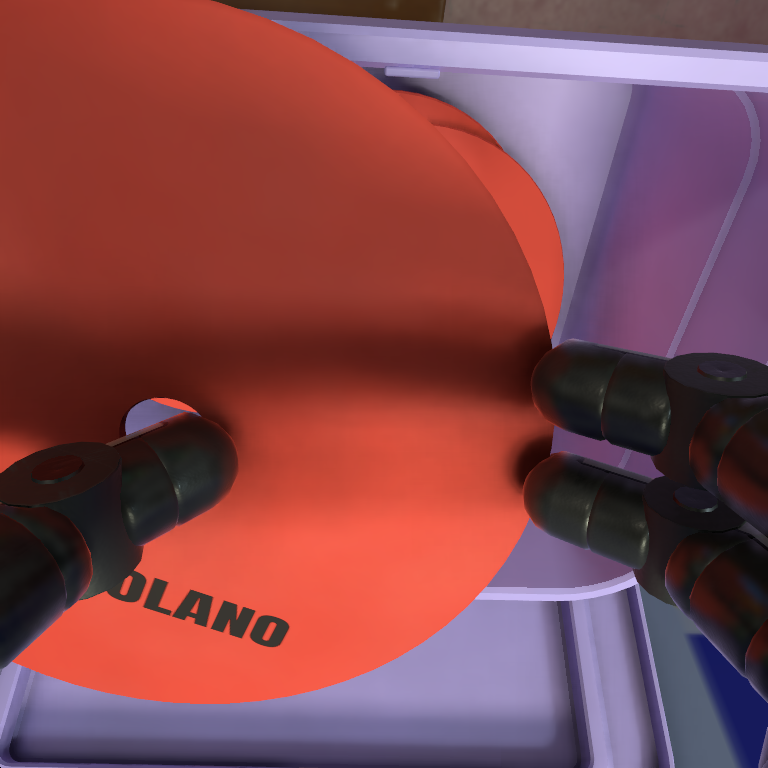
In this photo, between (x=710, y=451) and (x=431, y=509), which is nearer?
(x=710, y=451)

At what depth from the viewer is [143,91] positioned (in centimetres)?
9.9

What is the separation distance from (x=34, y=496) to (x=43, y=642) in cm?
7.4

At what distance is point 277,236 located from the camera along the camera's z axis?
0.358 ft

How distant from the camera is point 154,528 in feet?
0.35

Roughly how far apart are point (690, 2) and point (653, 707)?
928 millimetres

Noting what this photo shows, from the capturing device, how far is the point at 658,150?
0.25 metres

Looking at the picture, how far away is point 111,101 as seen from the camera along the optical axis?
100 millimetres

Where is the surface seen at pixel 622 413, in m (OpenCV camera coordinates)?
(0.037, 0.005, 0.101)

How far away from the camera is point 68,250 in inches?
4.32

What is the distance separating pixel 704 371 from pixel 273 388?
0.07 metres

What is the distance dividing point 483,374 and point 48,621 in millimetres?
80

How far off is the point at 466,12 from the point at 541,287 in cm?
74.8

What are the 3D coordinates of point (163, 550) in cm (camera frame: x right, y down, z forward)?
(-4.6, 3.5, 13.7)

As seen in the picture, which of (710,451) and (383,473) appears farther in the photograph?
(383,473)

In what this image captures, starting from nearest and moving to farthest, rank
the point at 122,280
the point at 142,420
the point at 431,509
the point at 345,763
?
the point at 122,280
the point at 431,509
the point at 345,763
the point at 142,420

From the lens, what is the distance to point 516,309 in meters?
0.12

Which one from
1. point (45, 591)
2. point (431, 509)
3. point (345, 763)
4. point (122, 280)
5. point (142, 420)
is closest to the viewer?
point (45, 591)

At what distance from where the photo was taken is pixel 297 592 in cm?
14.3

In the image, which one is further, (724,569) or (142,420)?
(142,420)

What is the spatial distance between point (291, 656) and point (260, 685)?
0.01 meters

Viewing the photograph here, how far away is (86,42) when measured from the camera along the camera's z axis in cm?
9.6

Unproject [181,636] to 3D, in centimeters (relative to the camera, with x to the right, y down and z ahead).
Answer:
(-4.6, 5.7, 14.8)
